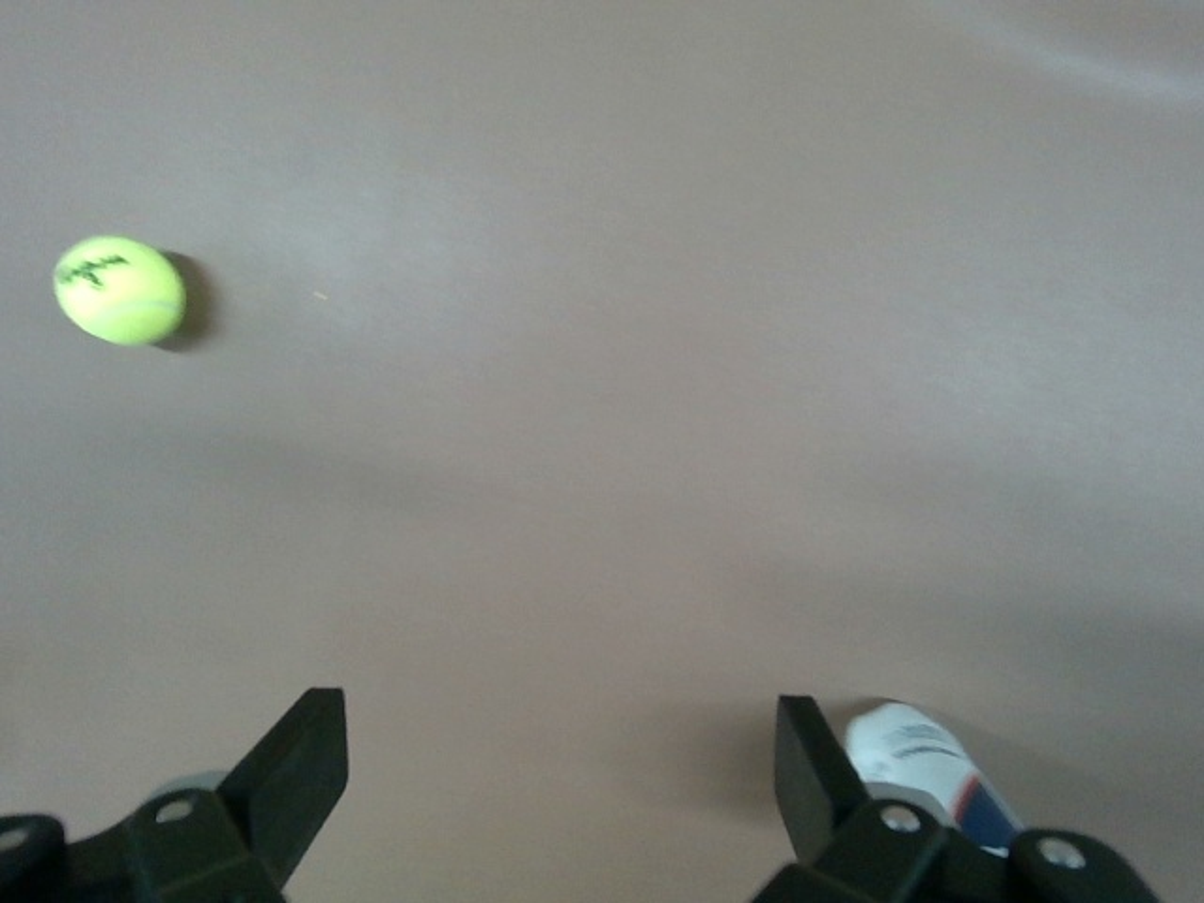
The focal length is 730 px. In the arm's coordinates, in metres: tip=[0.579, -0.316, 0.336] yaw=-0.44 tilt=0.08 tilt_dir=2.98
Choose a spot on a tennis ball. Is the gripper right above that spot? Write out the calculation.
Tennis ball: at (119, 290)
Spot straight below the gripper: (630, 495)
Offset right in the image ≈ -0.317 m
Offset up in the image ≈ 0.140 m
Image right, in the arm's axes = (cos(yaw), sin(yaw)) = (cos(-0.44), sin(-0.44)) = (0.905, -0.426)
Image up, in the arm's axes = (-sin(yaw), cos(yaw)) = (0.426, 0.905)
Move = offset right · image right + offset up · image up = -0.317 · (0.905, -0.426) + 0.140 · (0.426, 0.905) = (-0.227, 0.262) m
New position = tip + move = (0.579, -0.316) + (-0.227, 0.262) = (0.352, -0.054) m
Length of the move = √((-0.227)² + 0.262²) = 0.347 m
Lined up (within 0.02 m)? 0.347 ≥ 0.02, so no
